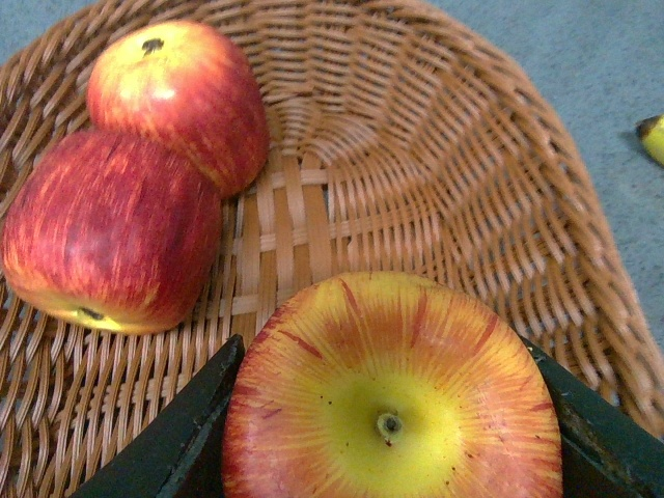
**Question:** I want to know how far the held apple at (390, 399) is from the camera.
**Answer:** 3 in

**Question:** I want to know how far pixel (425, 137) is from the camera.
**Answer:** 8 in

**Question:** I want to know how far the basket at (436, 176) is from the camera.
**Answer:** 8 in

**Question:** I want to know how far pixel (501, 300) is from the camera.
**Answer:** 7 in

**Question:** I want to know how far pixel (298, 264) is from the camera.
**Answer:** 8 in

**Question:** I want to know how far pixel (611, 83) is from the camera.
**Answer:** 11 in

